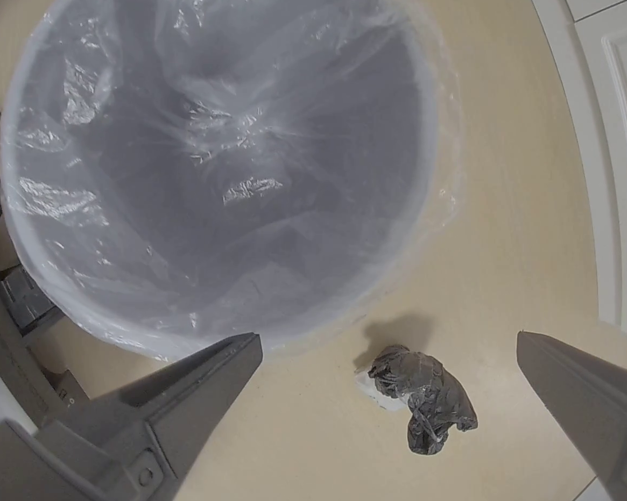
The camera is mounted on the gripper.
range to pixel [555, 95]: 39 cm
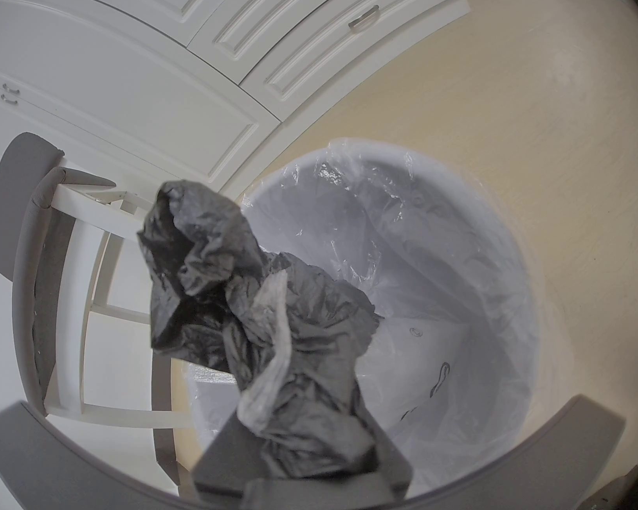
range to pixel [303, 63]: 43 cm
